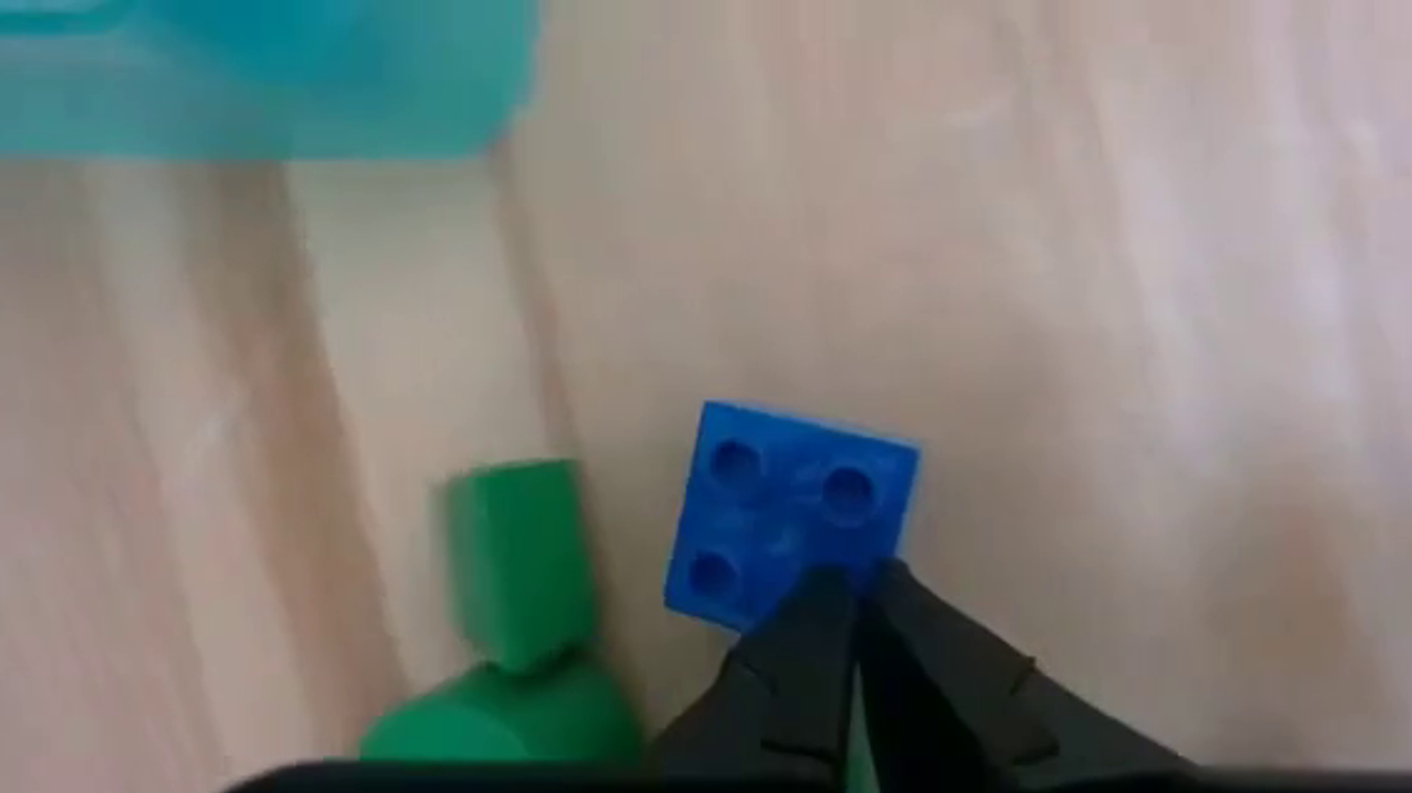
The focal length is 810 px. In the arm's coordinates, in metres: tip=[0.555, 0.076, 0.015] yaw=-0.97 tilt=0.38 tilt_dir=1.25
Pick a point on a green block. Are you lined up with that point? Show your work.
Green block: pixel (513, 585)
Where the gripper would land: (874, 567)
Offset right in the picture: about -0.050 m
Offset up in the picture: about -0.001 m
Picture right, in the arm's axes = (cos(yaw), sin(yaw)) = (cos(-0.97), sin(-0.97)) = (0.565, -0.825)
Picture up, in the arm's axes = (-sin(yaw), cos(yaw)) = (0.825, 0.565)
Move = offset right * picture right + offset up * picture up = -0.050 * (0.565, -0.825) + (-0.001) * (0.825, 0.565) = (-0.029, 0.041) m
Goal = tip + move = (0.555, 0.076) + (-0.029, 0.041) = (0.526, 0.117) m
Distance to move = sqrt((-0.029)^2 + 0.041^2) = 0.050 m
Lined up (within 0.02 m)? 0.050 >= 0.02, so no
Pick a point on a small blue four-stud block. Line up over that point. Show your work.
Small blue four-stud block: pixel (786, 508)
Where the gripper would land: (874, 567)
Offset right in the picture: about -0.009 m
Offset up in the picture: about 0.011 m
Picture right, in the arm's axes = (cos(yaw), sin(yaw)) = (cos(-0.97), sin(-0.97)) = (0.565, -0.825)
Picture up, in the arm's axes = (-sin(yaw), cos(yaw)) = (0.825, 0.565)
Move = offset right * picture right + offset up * picture up = -0.009 * (0.565, -0.825) + 0.011 * (0.825, 0.565) = (0.004, 0.014) m
Goal = tip + move = (0.555, 0.076) + (0.004, 0.014) = (0.559, 0.090) m
Distance to move = sqrt(0.004^2 + 0.014^2) = 0.015 m
Lined up to begin with (within 0.02 m)? 0.015 < 0.02, so yes
